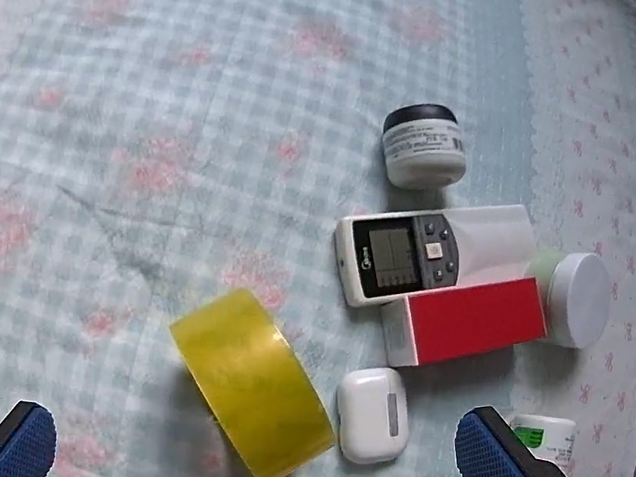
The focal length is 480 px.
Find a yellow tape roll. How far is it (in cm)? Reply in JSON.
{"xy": [251, 386], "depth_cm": 18.5}
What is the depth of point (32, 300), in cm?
28.1
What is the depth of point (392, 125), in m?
0.31
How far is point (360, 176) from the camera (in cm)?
32.8
